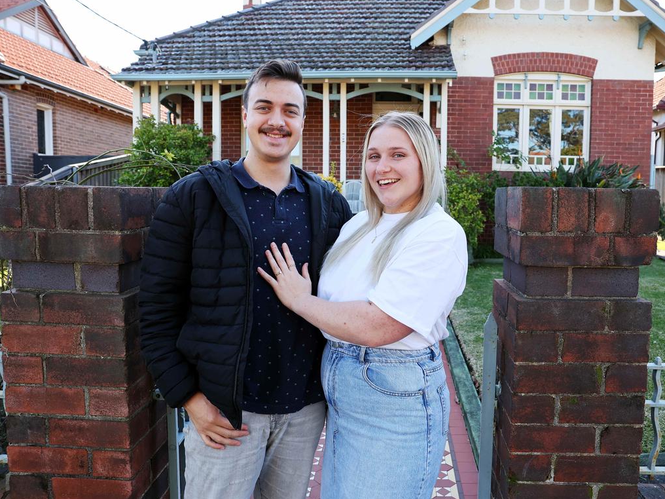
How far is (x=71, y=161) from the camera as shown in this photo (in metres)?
14.4

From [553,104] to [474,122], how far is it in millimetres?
1728

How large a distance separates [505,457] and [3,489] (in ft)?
6.92

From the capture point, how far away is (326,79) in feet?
36.2

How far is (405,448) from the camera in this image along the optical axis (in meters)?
1.70

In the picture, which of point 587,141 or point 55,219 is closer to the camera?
point 55,219

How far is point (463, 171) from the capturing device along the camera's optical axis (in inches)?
435

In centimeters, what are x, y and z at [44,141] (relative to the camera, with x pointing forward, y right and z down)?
(1552, -799, -298)

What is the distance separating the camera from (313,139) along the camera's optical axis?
12.5 m

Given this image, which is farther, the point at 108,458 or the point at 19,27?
the point at 19,27

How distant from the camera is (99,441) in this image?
1842mm

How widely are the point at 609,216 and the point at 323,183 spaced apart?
98 cm

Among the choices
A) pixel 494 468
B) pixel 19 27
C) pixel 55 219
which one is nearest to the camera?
pixel 55 219

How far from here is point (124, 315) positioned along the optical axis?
1782mm

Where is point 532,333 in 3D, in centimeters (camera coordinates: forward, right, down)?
(182, 65, 27)

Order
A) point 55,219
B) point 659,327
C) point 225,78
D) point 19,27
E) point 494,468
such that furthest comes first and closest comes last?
point 19,27
point 225,78
point 659,327
point 494,468
point 55,219

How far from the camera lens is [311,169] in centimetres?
1265

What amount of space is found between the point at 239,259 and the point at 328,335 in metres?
0.38

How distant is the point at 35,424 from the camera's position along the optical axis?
185 cm

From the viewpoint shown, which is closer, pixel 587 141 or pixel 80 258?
pixel 80 258

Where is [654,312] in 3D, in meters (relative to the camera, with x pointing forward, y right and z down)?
(6.68, 3.84, 0.75)

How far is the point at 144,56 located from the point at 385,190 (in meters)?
11.6

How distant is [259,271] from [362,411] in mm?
549
